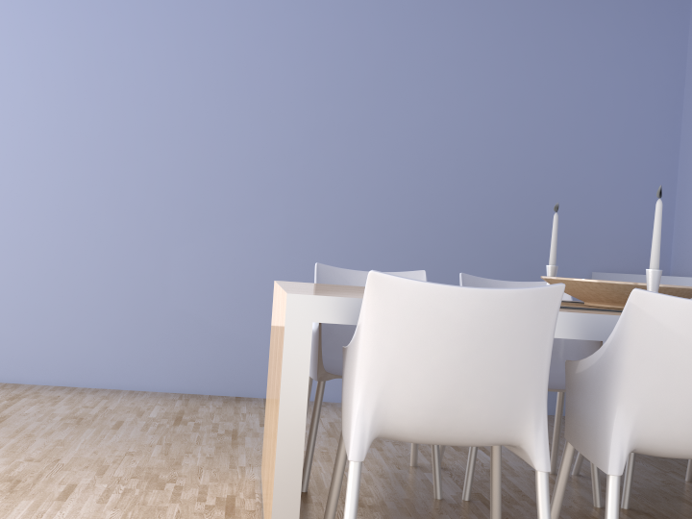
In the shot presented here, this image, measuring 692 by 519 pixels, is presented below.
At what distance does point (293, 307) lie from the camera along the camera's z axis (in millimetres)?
2089

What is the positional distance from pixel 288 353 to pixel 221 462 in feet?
4.33

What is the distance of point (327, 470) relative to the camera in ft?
10.7

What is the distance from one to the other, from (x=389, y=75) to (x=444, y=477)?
2.44 metres

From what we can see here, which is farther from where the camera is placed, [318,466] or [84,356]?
[84,356]

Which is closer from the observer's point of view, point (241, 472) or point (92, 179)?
point (241, 472)

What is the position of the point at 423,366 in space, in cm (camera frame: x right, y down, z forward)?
(17, 23, 186)

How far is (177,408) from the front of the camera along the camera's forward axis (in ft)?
14.0

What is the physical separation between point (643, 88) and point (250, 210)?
2365 mm

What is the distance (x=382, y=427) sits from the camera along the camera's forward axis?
6.28ft

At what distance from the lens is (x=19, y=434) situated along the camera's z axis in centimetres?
342

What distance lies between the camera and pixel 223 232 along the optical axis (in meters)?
4.75

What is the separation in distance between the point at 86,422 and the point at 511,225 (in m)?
2.59

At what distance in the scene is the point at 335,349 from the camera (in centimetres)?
330

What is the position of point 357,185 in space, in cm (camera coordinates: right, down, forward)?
(6, -41, 483)

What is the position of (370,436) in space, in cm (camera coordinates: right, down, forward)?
(5, 40, 190)

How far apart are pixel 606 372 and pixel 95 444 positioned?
215 cm

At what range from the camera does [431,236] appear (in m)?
4.88

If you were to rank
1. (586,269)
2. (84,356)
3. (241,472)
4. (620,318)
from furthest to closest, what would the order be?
(586,269) → (84,356) → (241,472) → (620,318)

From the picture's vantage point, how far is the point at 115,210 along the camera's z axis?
4680 mm

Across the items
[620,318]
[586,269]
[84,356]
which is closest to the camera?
[620,318]

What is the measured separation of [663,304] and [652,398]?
0.22m

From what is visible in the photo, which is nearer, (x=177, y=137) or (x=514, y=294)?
(x=514, y=294)
